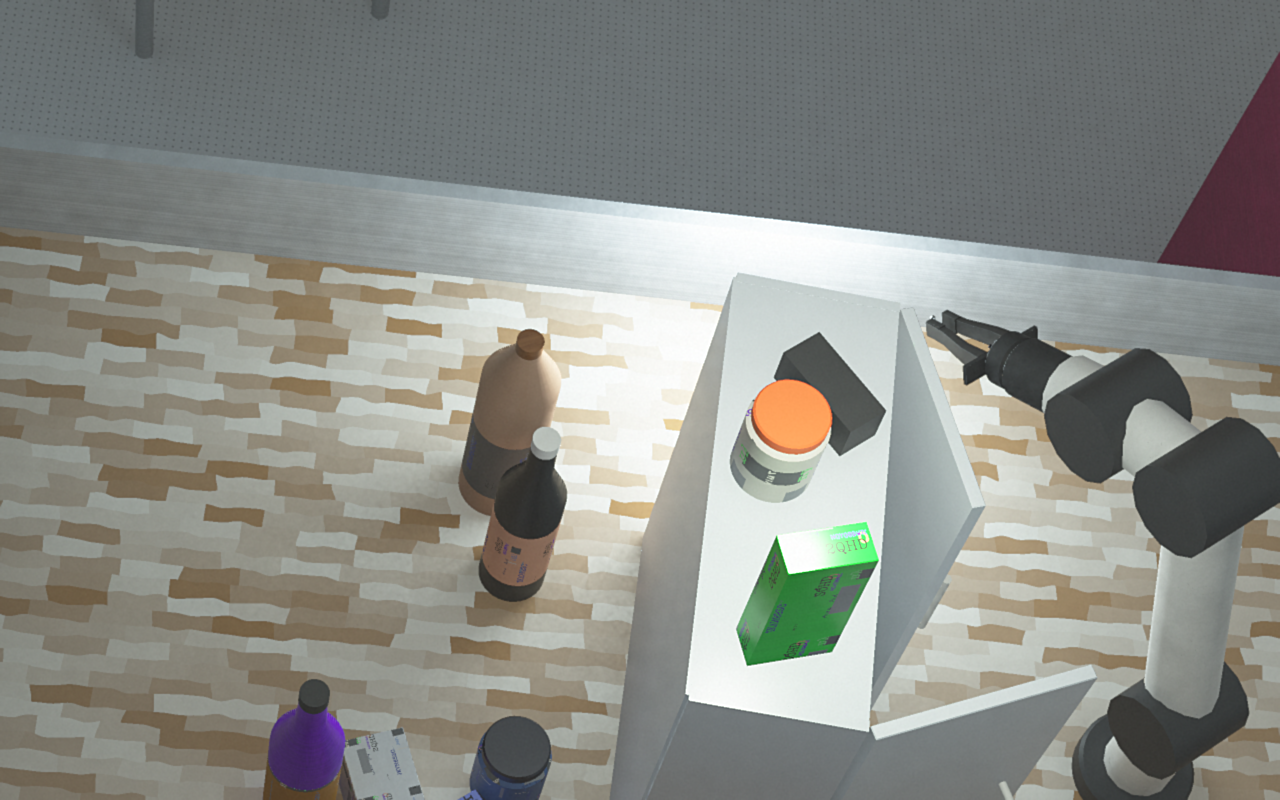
(1) If I'm looking through this camera, how far away is the bottle at pixel (305, 749)?
Solution: 2.70 metres
(2) Identify the one closer to the camera: the spot at (26, 92) or the jar at pixel (511, 760).
Solution: The jar at pixel (511, 760)
(3) Need depth of the spot at (717, 393) from the camera.
Solution: 2.63 metres
(4) Give me the range from the camera to the block at pixel (837, 390).
Solution: 2.58 metres
(5) farther from camera: the spot at (676, 562) or the spot at (671, 281)?
Solution: The spot at (671, 281)
(6) Which sits closer to the camera, the spot at (511, 767) or the spot at (134, 84), in this frame?
Solution: The spot at (511, 767)
